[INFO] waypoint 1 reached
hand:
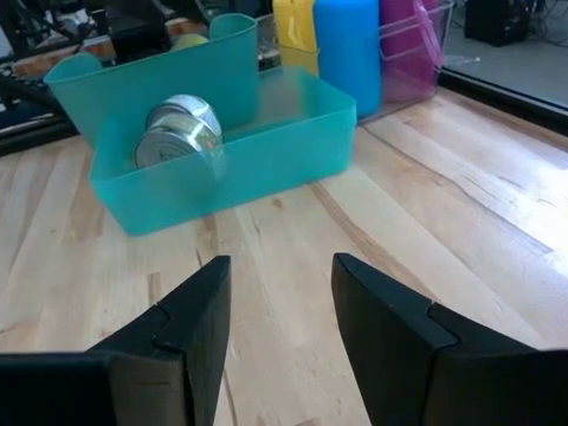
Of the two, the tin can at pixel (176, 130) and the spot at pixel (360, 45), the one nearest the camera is the tin can at pixel (176, 130).
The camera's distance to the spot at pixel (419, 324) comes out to 7 centimeters.
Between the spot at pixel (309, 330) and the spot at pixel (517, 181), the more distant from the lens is the spot at pixel (517, 181).
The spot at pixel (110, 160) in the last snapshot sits 39 centimeters from the camera.
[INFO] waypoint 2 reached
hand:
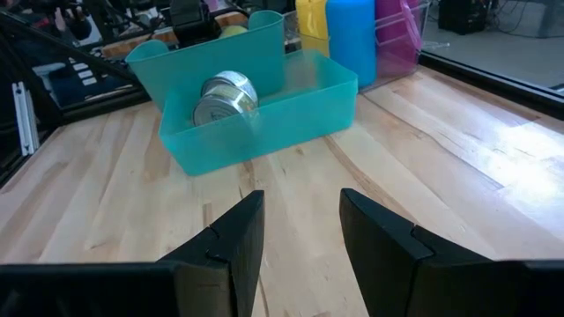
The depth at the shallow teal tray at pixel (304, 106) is 35 centimeters.
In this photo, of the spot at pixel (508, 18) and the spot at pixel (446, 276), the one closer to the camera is the spot at pixel (446, 276).
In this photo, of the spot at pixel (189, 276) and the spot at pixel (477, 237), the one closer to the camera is the spot at pixel (189, 276).
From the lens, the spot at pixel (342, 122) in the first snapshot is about 36 centimeters away.
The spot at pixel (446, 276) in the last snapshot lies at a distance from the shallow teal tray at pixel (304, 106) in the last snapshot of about 31 centimeters.
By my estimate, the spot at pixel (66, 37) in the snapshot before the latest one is 154 centimeters from the camera.
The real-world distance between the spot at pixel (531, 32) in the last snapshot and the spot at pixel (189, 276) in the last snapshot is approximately 365 centimeters.
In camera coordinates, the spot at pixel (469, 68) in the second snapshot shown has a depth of 43 centimeters.
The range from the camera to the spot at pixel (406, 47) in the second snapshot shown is 45 centimeters.
